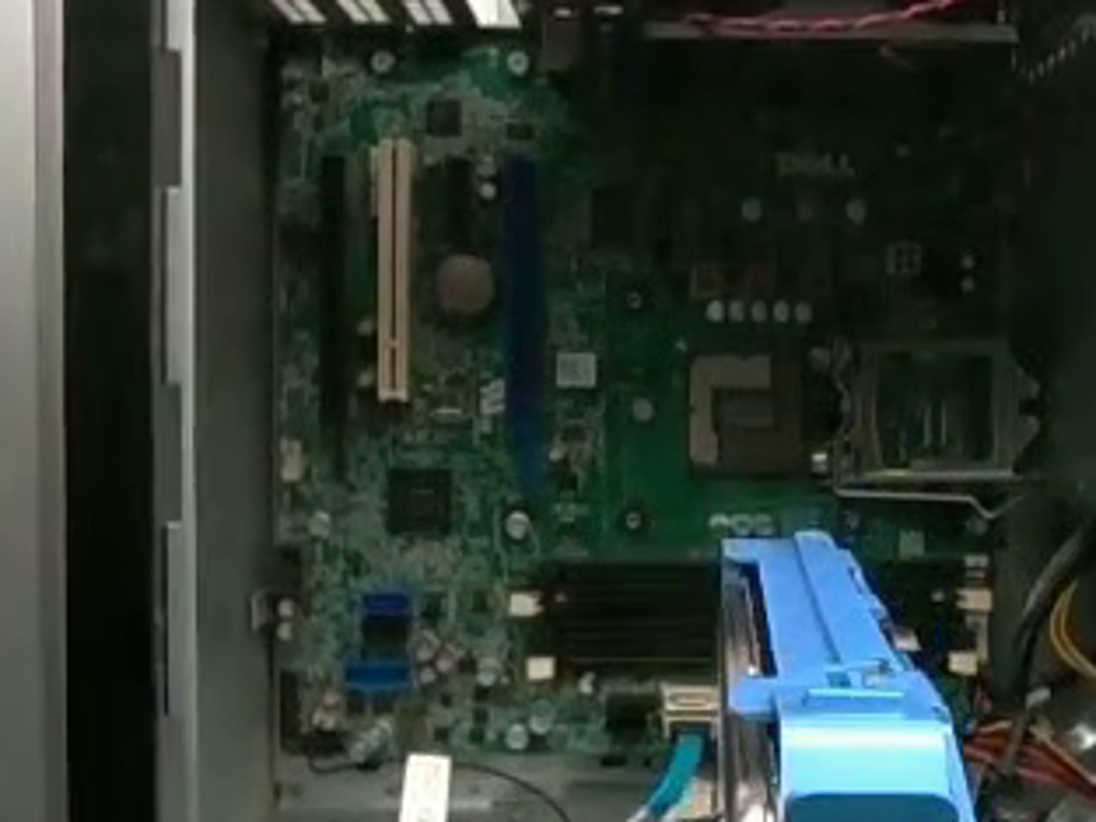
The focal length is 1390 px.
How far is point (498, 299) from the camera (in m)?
0.466
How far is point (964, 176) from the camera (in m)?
0.474
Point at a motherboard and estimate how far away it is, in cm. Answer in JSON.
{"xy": [625, 316], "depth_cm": 47.0}
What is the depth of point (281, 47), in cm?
46.2
